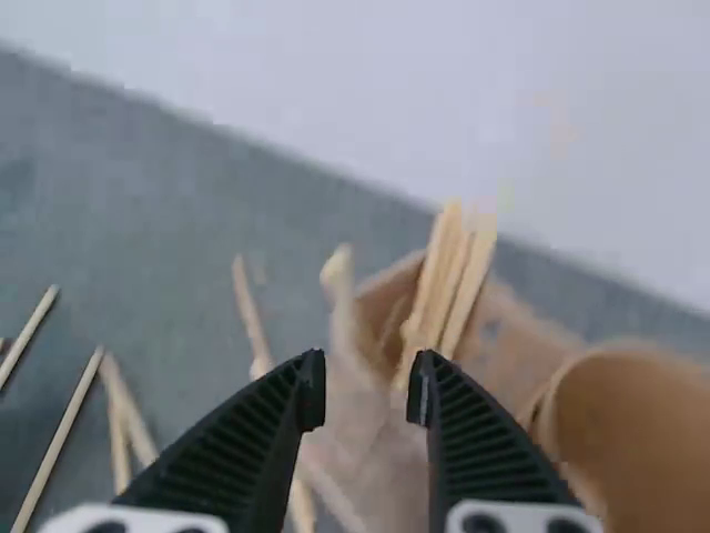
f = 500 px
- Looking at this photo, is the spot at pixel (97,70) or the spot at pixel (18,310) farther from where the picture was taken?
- The spot at pixel (97,70)
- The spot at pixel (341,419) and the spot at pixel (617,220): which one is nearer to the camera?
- The spot at pixel (341,419)
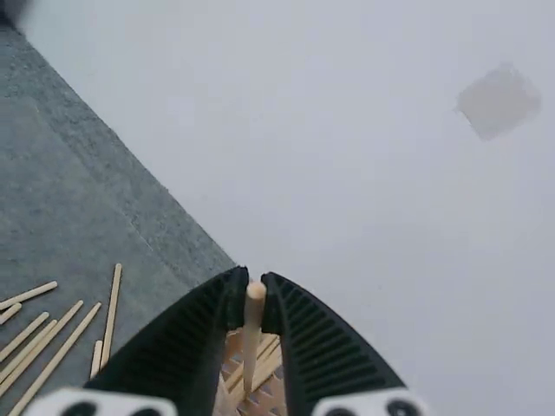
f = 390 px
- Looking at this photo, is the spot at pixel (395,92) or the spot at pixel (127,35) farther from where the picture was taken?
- The spot at pixel (127,35)
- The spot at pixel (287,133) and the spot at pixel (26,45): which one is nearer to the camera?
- The spot at pixel (287,133)
